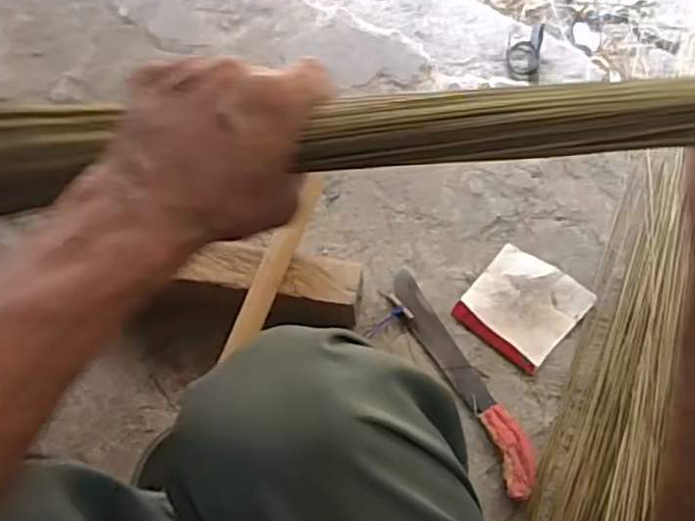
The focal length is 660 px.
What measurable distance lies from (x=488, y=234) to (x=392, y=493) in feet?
1.925

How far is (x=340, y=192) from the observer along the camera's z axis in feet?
2.949

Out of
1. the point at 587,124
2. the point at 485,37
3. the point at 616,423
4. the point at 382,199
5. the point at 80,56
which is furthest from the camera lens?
the point at 485,37

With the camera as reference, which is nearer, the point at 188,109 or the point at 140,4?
the point at 188,109

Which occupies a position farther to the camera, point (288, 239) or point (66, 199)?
point (288, 239)

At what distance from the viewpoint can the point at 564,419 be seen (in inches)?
29.65

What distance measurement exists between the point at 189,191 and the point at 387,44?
2.217 feet

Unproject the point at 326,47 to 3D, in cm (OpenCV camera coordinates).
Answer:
(-2.0, -28.5, 96.8)

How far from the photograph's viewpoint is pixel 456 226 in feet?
2.823

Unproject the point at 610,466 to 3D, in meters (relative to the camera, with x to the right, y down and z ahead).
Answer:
(0.304, 0.238, 0.704)

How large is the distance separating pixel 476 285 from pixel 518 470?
0.240 metres

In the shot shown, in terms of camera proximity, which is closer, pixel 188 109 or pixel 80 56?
pixel 188 109

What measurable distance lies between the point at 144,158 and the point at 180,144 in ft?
0.061

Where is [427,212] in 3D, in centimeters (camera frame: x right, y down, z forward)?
(10.9, -6.1, 87.7)

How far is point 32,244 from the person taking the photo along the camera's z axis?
328 mm

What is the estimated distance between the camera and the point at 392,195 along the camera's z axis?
89.4 cm

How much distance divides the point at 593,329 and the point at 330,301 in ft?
1.083

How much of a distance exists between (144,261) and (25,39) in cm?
80.5

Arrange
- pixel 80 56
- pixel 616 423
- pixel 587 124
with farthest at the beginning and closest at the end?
pixel 80 56, pixel 616 423, pixel 587 124

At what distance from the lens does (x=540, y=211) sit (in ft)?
2.807

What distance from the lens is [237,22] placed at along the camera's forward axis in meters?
0.991

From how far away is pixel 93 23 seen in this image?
1007mm

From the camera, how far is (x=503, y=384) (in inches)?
30.61
